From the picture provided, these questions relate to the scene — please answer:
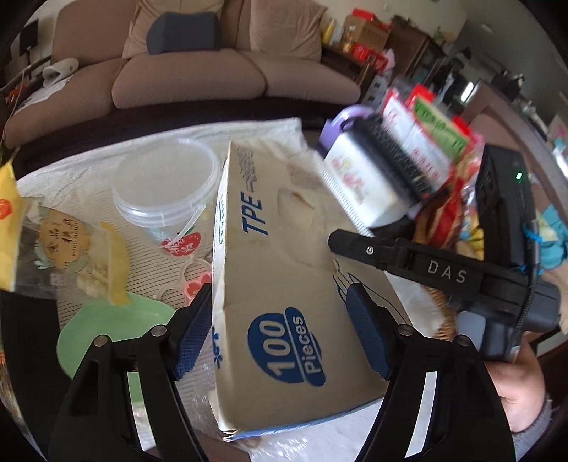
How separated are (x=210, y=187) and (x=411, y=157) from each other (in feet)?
1.103

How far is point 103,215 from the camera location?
0.231 m

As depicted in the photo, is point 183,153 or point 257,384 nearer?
point 257,384

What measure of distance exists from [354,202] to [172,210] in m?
0.286

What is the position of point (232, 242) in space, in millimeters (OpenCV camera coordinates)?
(-26, 7, 115)

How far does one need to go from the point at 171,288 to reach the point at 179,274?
0.019 m

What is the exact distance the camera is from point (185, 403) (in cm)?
15.4

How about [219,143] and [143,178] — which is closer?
[143,178]

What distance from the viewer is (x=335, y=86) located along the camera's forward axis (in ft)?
3.144

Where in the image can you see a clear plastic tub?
(167, 185)

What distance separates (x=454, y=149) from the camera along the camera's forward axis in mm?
287

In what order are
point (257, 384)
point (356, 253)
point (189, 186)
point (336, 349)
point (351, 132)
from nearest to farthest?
point (257, 384) → point (336, 349) → point (356, 253) → point (189, 186) → point (351, 132)

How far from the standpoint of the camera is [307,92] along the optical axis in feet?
2.968

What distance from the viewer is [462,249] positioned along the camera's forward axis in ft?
0.847

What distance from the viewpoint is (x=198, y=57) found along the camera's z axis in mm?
678

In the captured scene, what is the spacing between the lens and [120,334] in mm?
149

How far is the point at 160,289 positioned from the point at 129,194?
11.4cm

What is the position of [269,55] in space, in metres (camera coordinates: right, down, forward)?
(-0.067, -0.966, 0.935)
